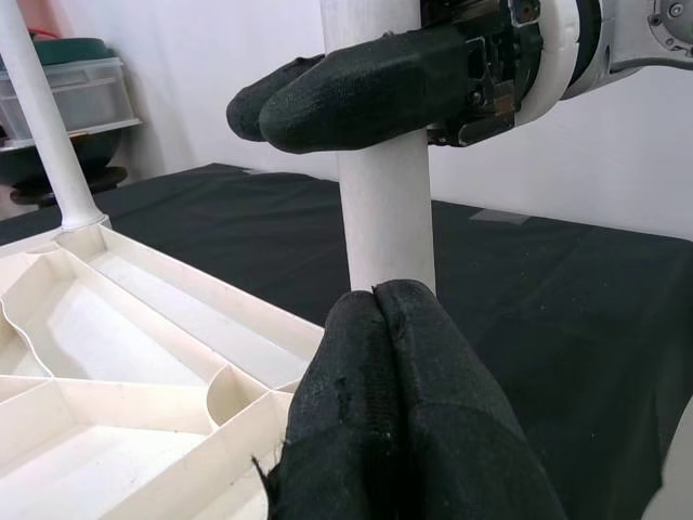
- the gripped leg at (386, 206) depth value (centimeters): 16.2
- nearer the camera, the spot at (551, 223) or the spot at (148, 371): spot at (148, 371)
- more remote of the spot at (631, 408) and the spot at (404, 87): spot at (631, 408)
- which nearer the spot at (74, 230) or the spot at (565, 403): spot at (565, 403)
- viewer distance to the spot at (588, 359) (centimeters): 29.0
